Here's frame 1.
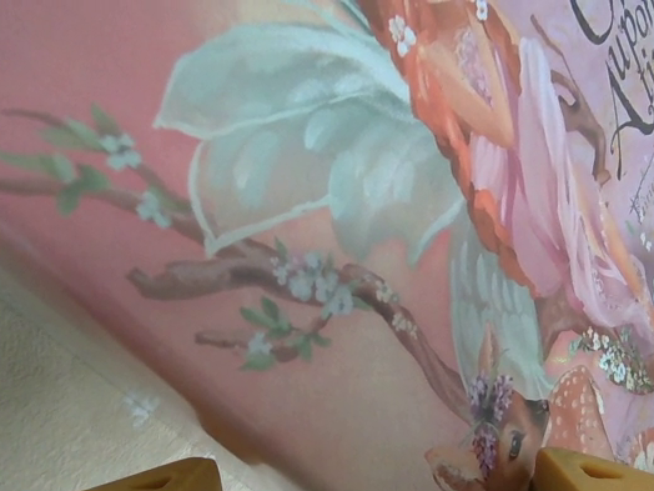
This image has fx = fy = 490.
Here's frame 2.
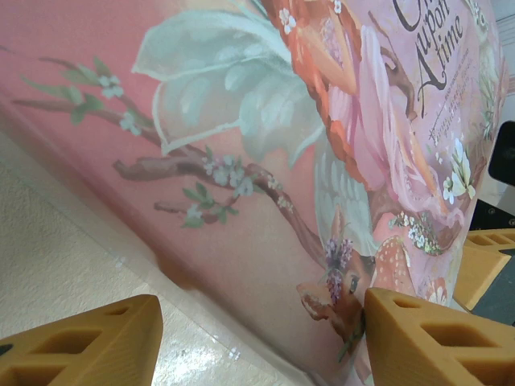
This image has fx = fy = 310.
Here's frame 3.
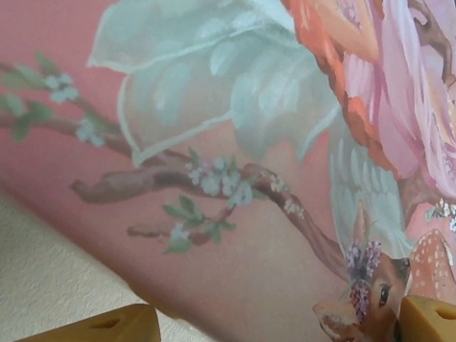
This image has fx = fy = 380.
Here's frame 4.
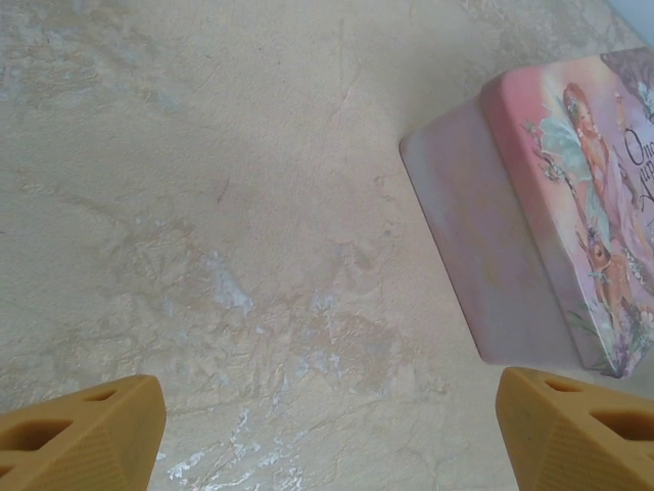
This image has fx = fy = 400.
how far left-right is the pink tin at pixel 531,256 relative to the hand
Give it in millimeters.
right: 116 millimetres
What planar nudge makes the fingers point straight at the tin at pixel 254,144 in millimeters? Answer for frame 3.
left: 3 millimetres; up: 50 millimetres
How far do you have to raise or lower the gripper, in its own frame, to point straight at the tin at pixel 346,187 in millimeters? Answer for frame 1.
up: 56 millimetres
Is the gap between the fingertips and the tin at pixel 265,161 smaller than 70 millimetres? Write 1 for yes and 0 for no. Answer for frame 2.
1
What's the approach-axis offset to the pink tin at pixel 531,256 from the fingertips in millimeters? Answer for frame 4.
~128 millimetres
